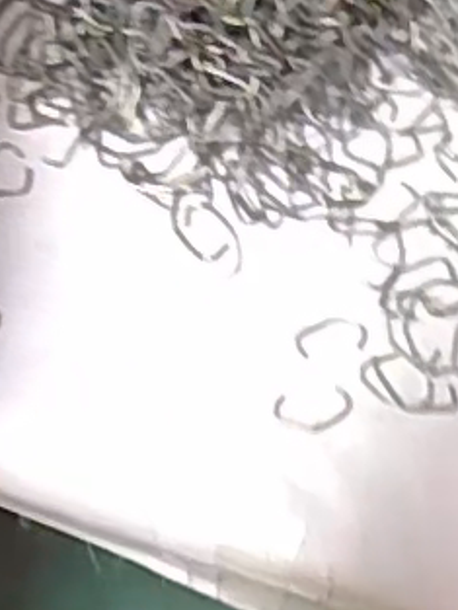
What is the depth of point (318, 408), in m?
0.459
